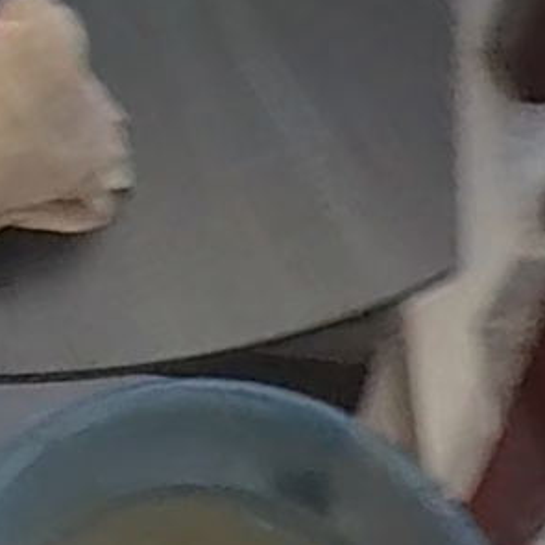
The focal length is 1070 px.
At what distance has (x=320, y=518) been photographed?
623 mm

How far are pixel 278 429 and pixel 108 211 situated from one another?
231 millimetres

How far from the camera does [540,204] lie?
1.211 metres

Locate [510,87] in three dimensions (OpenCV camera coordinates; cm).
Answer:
(26.3, -20.5, 124.4)

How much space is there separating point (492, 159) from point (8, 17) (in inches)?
27.91

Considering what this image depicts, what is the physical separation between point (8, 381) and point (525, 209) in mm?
711

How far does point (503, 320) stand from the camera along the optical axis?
49.03 inches

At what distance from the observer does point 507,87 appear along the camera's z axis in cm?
124.5

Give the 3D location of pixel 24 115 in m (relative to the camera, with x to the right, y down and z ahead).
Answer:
(-0.147, -0.093, 0.630)

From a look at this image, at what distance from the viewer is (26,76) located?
2.061 feet

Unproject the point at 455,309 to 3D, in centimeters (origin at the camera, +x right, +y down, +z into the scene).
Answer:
(20.6, 4.3, 124.2)

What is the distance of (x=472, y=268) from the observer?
1.221 meters

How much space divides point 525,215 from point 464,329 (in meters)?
0.148

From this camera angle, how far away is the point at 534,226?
1.208 m

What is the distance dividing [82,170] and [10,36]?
0.303ft

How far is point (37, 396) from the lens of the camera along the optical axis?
2.227ft

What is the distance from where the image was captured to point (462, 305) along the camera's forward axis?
124.3 cm
